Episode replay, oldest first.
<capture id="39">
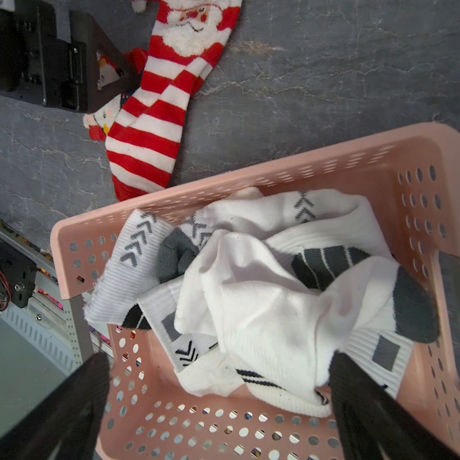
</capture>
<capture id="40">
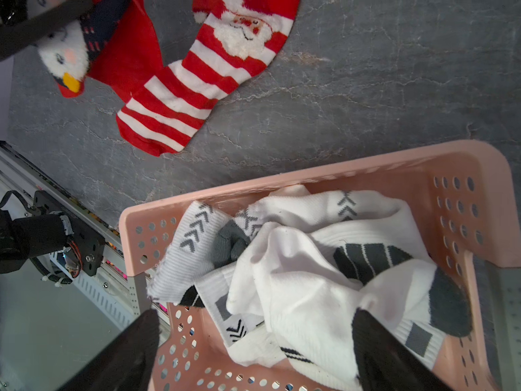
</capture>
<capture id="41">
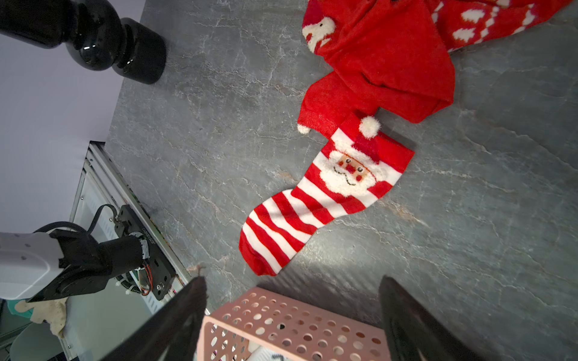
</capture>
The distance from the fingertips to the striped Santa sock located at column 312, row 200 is 6 in.
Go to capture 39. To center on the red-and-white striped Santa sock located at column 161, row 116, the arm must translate left.
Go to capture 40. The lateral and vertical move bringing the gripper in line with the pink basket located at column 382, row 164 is 3 in right and 2 in up.
